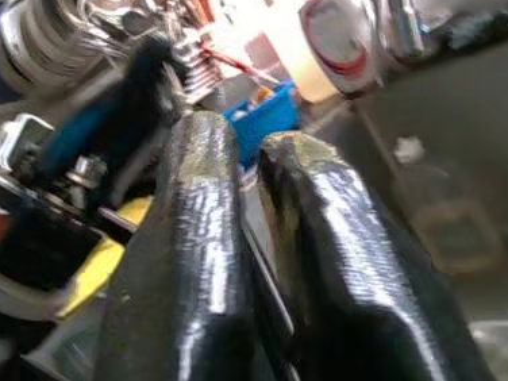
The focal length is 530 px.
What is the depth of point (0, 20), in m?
1.021
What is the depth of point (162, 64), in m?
0.196
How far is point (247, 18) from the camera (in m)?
0.834
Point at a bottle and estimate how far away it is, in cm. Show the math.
Position in the image: (453, 226)
Edge pixels: (404, 138), (477, 270)
Size in the image = sqrt((477 - 404)**2 + (270 - 138)**2) = 151 px
Actual size ~ 17.9 cm
Depth = focal length * actual size / size in the image = 530 * 17.9 / 151 = 62.8 cm
